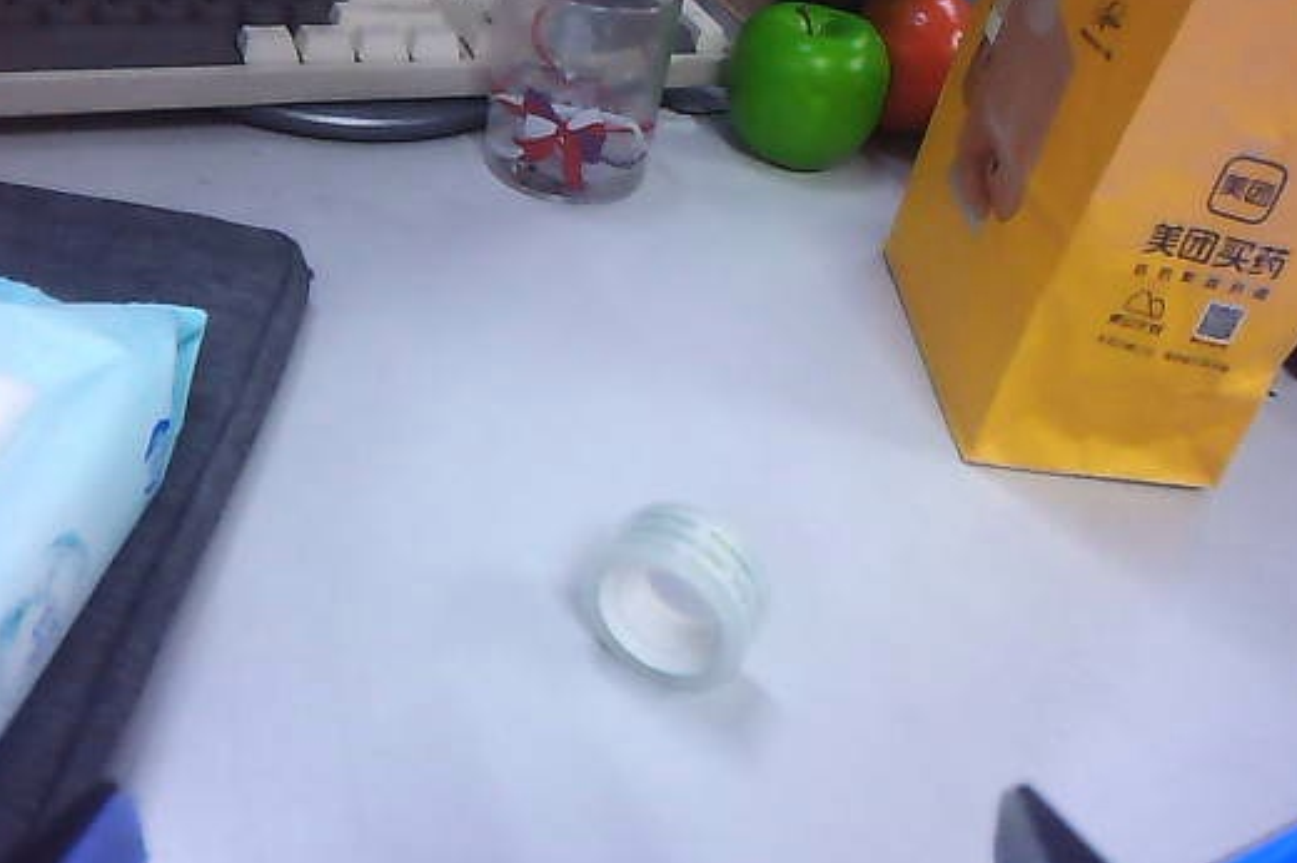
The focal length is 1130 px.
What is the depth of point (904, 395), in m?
0.429
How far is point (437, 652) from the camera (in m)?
0.294
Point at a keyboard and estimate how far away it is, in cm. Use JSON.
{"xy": [93, 6], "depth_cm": 46.6}
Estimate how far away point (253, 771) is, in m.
0.258
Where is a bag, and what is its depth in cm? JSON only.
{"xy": [1190, 113], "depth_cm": 32.4}
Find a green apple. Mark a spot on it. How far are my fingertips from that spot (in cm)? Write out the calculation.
Where the fingertips would meet: at (561, 801), depth ≈ 9.5 cm
Green apple: at (809, 68), depth ≈ 53.7 cm
Forward = object depth − fingertip depth = 53.7 − 9.5 = 44.2 cm
Right of the fingertips ≈ 7.4 cm
Down from the fingertips ≈ -17.0 cm
Straight-line distance = √(forward² + right² + down²) = √(44.2² + 7.4² + (-17.0)²) = 47.9 cm
